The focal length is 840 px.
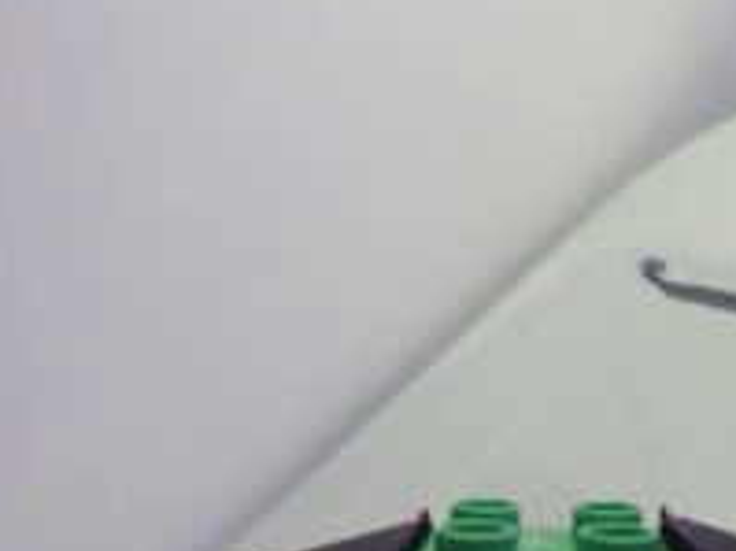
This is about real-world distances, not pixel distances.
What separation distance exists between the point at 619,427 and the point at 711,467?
4.8cm

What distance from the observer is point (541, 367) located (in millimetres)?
336

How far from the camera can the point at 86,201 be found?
0.496m

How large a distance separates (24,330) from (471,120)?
37.7cm

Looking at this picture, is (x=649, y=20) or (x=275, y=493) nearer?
(x=275, y=493)

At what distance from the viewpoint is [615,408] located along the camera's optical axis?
0.356 metres

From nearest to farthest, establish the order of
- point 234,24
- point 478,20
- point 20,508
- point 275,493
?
point 20,508 < point 234,24 < point 275,493 < point 478,20

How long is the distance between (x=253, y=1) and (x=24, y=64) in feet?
0.524

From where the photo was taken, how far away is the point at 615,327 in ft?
1.134

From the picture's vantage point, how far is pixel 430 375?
1.034ft

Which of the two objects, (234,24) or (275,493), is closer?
(234,24)

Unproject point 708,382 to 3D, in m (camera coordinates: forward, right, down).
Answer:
(0.327, 0.141, 0.045)

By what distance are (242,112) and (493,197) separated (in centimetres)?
23.8

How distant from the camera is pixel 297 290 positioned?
593 mm

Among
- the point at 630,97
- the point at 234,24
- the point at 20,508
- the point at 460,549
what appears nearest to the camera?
the point at 460,549

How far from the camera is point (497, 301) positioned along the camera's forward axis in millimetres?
706

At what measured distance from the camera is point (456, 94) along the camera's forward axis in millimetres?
650

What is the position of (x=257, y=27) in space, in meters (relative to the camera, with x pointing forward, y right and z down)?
(0.543, -0.078, -0.164)

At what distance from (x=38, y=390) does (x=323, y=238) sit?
0.227 m

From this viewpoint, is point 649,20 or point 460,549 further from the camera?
point 649,20

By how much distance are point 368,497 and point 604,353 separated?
0.404ft

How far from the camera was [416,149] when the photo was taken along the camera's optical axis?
634 millimetres

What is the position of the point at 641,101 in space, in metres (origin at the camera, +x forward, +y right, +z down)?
(0.780, 0.264, -0.174)
